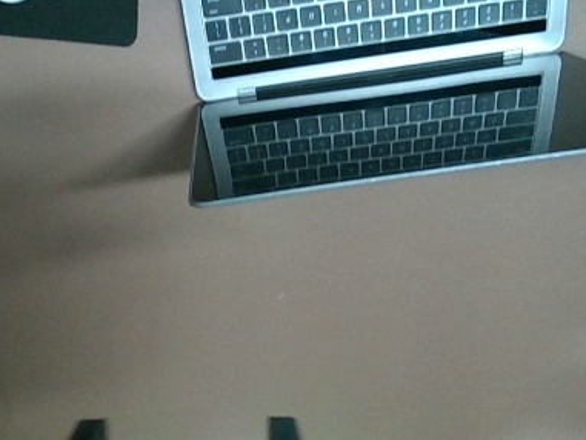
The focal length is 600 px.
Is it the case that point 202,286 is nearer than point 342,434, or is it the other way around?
point 202,286

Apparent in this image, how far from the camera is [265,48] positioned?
48.1 cm

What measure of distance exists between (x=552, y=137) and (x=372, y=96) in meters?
0.147

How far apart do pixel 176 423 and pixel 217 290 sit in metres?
0.171

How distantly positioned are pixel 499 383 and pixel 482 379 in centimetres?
2.0

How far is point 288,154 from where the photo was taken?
1.211 feet

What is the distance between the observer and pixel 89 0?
45.3 cm

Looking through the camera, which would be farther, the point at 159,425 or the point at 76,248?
the point at 159,425

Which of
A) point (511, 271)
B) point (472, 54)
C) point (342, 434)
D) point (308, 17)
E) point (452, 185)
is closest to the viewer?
point (308, 17)

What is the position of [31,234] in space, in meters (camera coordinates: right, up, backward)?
(-0.240, -0.013, -0.523)

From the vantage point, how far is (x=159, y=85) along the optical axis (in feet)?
1.594

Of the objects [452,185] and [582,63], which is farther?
[452,185]

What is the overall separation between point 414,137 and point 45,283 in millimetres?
371

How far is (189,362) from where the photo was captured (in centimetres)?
59.8

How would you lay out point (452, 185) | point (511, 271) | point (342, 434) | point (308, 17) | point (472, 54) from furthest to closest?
1. point (342, 434)
2. point (511, 271)
3. point (452, 185)
4. point (472, 54)
5. point (308, 17)

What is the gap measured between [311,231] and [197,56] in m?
0.188

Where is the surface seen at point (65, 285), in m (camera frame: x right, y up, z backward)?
(-0.217, -0.062, -0.547)

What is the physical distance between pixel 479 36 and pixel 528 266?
22.9 cm

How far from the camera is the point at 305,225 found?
55.3 centimetres

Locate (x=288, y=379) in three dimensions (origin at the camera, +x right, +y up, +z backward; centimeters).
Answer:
(-0.6, -16.5, -62.0)

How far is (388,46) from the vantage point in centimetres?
49.4

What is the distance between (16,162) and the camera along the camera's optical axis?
1.625ft

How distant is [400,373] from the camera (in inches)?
24.90
